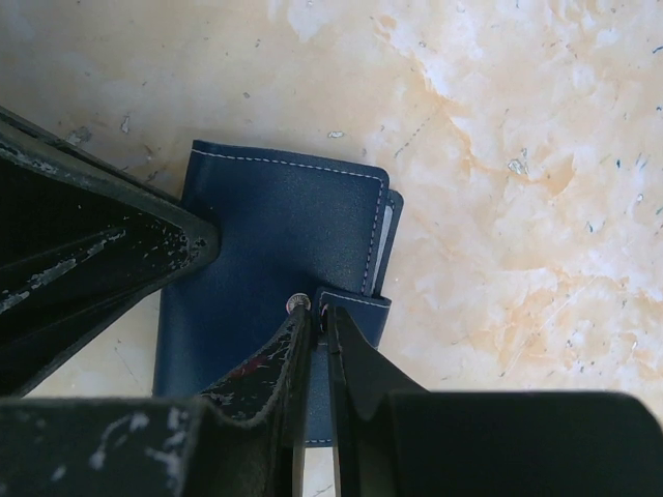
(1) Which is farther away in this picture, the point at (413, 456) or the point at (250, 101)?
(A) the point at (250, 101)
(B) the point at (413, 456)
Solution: (A) the point at (250, 101)
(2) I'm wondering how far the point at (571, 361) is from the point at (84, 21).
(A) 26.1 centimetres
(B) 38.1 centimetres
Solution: (A) 26.1 centimetres
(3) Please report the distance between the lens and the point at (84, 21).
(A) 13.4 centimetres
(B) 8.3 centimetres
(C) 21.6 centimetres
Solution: (A) 13.4 centimetres
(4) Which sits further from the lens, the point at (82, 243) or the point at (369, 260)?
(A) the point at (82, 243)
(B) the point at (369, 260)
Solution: (B) the point at (369, 260)
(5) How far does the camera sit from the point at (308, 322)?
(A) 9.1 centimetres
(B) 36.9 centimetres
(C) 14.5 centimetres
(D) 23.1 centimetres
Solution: (C) 14.5 centimetres
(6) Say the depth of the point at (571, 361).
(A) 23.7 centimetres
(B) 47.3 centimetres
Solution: (A) 23.7 centimetres
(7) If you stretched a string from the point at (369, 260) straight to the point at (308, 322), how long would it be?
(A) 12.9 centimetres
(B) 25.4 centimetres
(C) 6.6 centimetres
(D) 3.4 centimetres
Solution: (D) 3.4 centimetres
